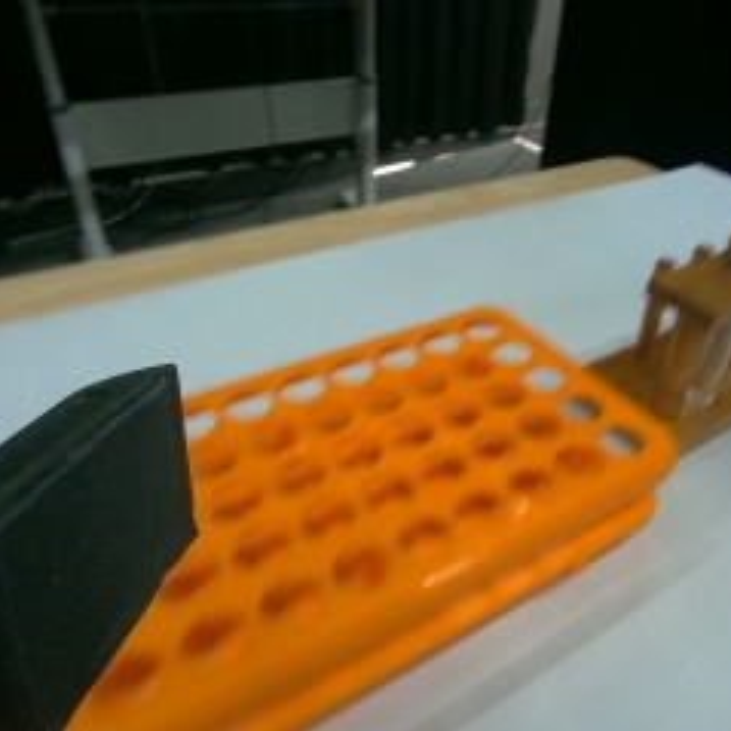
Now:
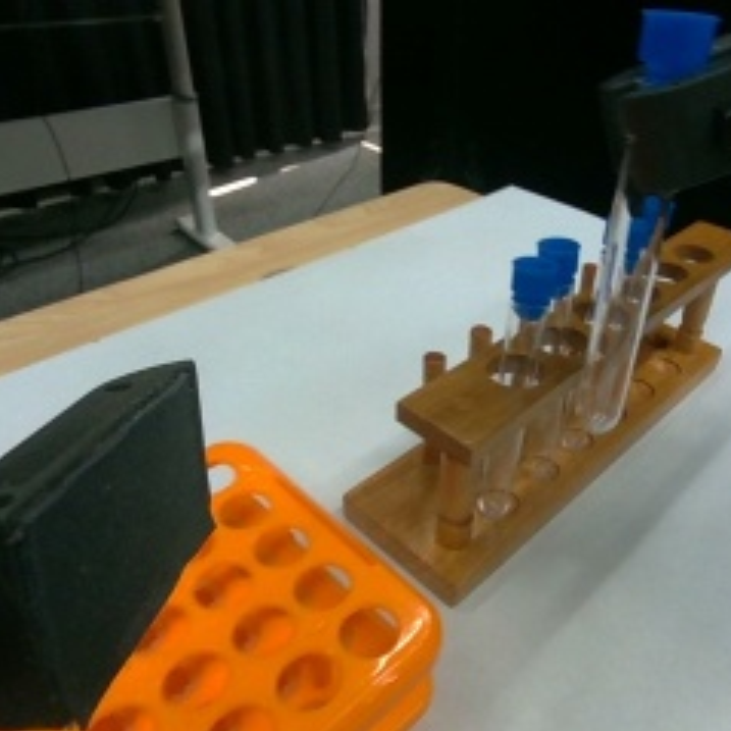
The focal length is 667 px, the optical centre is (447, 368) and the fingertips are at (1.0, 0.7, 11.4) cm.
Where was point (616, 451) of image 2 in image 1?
out of view
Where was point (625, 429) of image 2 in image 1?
out of view
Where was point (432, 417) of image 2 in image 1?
[683, 287]
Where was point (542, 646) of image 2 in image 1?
out of view
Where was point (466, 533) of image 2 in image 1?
[679, 408]
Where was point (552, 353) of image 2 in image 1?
out of view
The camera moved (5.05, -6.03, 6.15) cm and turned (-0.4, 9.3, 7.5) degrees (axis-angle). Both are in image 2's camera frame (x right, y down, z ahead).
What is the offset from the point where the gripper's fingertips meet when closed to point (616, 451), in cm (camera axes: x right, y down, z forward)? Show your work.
Match in image 1: out of view, so can't triangulate
Depth by eye: about 33.1 cm
Right of the camera = (x - centre x) * depth / focal length = (616 - 447) * 33.1 / 667 = 8.4 cm
Down from the camera = (y - centre y) * depth / focal length = (451 - 368) * 33.1 / 667 = 4.1 cm
From the fingertips = (right, down, depth) - fingertips = (8.4, 4.1, 33.1) - (1.0, 0.7, 11.4) = (7.4, 3.4, 21.7) cm
Between the fingers? no
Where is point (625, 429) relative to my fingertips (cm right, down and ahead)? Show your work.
Match in image 1: out of view, so can't triangulate
Depth by eye: about 33.5 cm
Right of the camera = (x - centre x) * depth / focal length = (625 - 447) * 33.5 / 667 = 8.9 cm
Down from the camera = (y - centre y) * depth / focal length = (429 - 368) * 33.5 / 667 = 3.1 cm
From the fingertips = (right, down, depth) - fingertips = (8.9, 3.1, 33.5) - (1.0, 0.7, 11.4) = (7.9, 2.4, 22.1) cm
Between the fingers? no
